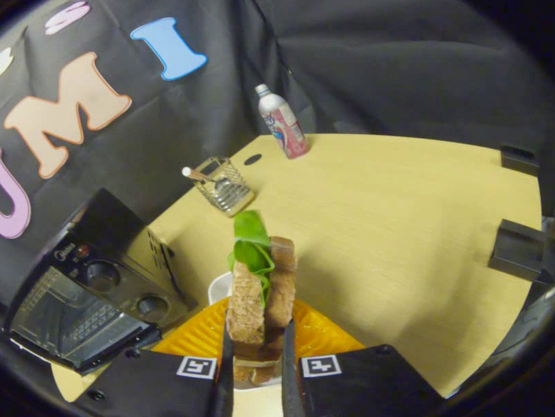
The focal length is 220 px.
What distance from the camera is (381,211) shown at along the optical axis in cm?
26.2

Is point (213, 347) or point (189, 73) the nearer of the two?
point (213, 347)

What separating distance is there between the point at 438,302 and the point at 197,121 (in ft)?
2.489

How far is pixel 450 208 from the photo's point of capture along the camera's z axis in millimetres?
211

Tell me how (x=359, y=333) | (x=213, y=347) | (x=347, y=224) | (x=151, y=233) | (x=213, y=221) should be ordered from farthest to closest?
(x=213, y=221), (x=151, y=233), (x=347, y=224), (x=359, y=333), (x=213, y=347)

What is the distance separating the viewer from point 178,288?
259 mm

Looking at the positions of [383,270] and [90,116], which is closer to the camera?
[383,270]

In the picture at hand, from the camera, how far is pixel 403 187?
273 mm

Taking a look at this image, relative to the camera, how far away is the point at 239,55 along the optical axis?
2.036 feet

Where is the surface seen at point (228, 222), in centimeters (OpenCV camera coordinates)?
(-8.6, 2.9, 39.2)

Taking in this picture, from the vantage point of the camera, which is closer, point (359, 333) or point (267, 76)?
point (359, 333)

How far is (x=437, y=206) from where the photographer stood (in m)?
0.223

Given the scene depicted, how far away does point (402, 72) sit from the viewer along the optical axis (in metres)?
0.474

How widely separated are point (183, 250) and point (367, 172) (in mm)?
361

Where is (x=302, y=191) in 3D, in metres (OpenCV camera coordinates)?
(0.041, -0.032, 0.367)

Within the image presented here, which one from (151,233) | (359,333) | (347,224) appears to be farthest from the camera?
(151,233)

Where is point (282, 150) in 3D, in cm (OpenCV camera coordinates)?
(1.3, -14.2, 46.5)

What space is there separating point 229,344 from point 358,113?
0.865 metres

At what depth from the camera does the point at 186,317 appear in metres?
0.249

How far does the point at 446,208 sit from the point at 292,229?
8.18 inches

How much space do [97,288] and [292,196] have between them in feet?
1.024

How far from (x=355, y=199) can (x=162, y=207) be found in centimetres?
59.2

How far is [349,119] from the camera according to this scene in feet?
2.558
